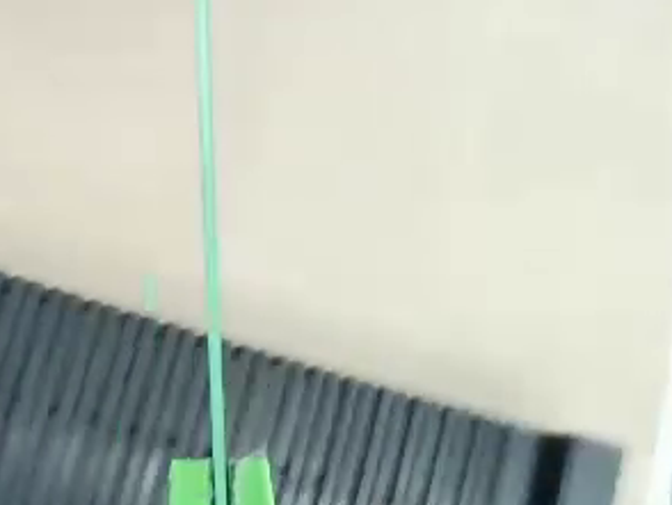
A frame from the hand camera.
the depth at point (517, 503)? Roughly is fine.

Approximately 0.35 meters.

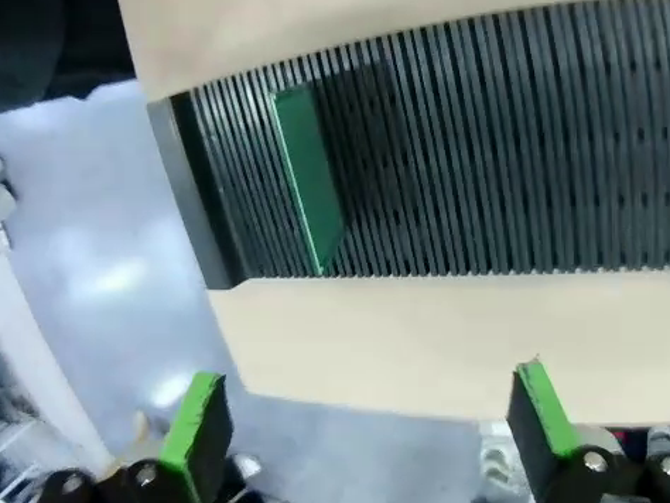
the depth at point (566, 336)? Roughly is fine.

Approximately 0.35 meters.

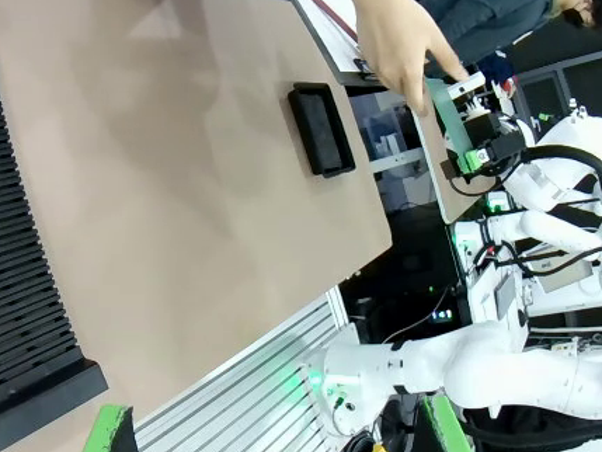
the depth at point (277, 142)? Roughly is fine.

Approximately 0.89 meters.

